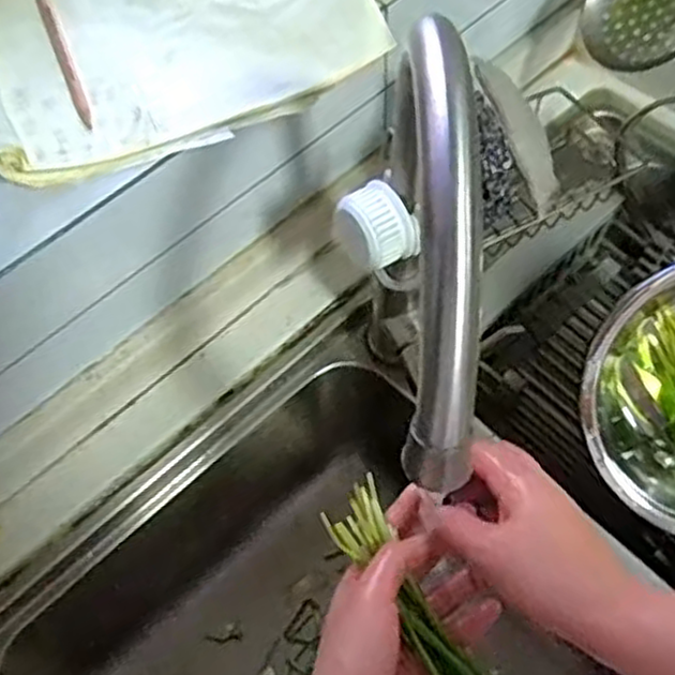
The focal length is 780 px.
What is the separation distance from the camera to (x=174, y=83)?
1.754 ft

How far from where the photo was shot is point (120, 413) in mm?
625

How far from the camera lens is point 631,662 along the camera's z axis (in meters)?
0.340

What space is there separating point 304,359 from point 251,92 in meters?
0.229

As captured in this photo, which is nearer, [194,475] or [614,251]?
[194,475]

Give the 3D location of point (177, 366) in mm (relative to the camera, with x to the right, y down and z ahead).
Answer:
(-130, 24, 634)

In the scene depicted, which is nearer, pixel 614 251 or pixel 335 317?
pixel 335 317

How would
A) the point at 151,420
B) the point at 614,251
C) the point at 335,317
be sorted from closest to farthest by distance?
the point at 151,420
the point at 335,317
the point at 614,251

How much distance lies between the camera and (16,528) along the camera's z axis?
57.0 cm

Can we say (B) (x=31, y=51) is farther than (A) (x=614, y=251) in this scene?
No

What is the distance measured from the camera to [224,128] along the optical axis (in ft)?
1.700

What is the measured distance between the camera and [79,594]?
67.3cm

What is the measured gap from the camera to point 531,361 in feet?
2.416

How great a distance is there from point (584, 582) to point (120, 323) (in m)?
0.389

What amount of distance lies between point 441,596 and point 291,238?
1.092ft

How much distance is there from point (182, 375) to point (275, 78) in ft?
0.796

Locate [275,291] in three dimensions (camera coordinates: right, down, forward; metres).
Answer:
(-0.053, -0.039, 0.677)

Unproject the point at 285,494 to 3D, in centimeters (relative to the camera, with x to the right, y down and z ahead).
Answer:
(-5.2, 15.7, 77.8)

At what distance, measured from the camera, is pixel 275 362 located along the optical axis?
0.652 meters

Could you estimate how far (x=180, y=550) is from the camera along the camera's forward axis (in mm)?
733

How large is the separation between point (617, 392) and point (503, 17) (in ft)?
1.201

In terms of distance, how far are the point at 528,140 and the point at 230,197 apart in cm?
21.8

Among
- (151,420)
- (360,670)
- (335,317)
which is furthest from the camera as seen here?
(335,317)
